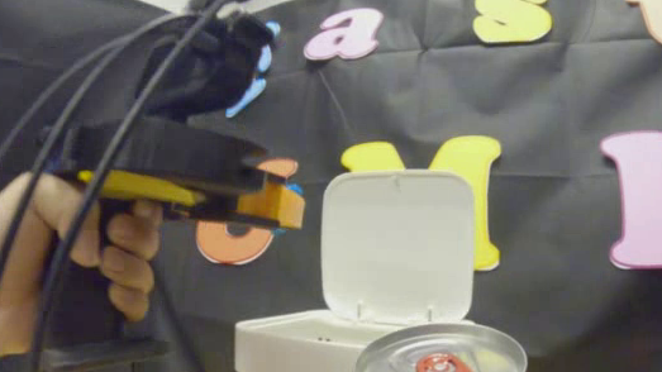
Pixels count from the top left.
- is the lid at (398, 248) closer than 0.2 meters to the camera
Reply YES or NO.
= NO
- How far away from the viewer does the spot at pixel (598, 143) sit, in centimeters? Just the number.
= 64.5
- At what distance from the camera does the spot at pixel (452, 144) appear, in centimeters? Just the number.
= 80.0
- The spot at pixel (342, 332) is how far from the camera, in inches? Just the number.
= 16.1
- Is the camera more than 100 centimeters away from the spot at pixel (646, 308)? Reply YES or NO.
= NO
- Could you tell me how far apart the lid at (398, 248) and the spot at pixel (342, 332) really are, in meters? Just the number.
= 0.130
